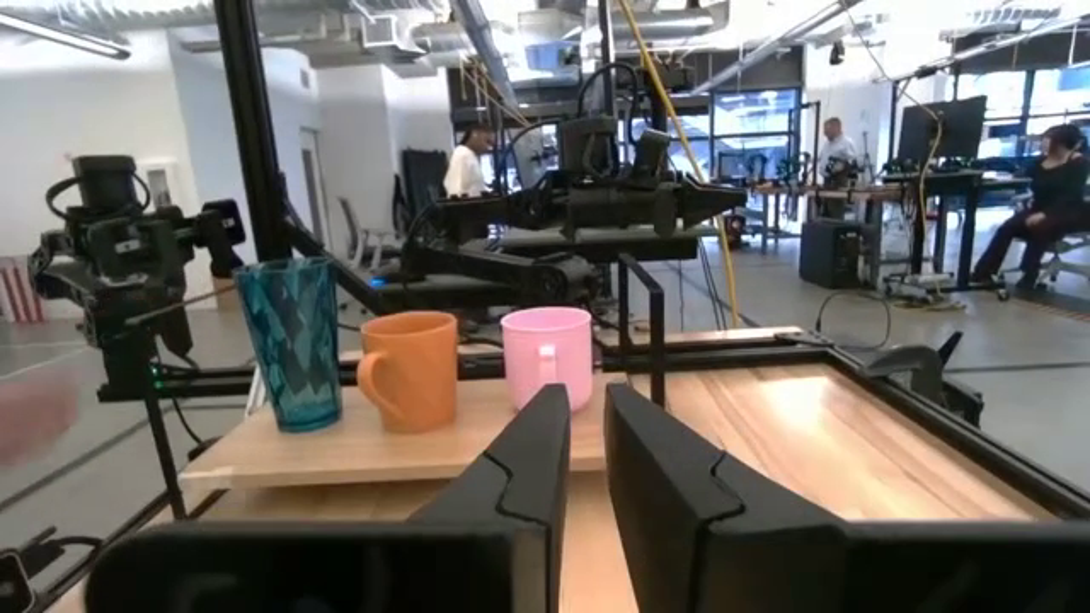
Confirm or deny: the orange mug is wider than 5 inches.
No
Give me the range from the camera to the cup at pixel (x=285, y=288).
It's about 19.3 inches away.
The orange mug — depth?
Maybe 19.0 inches.
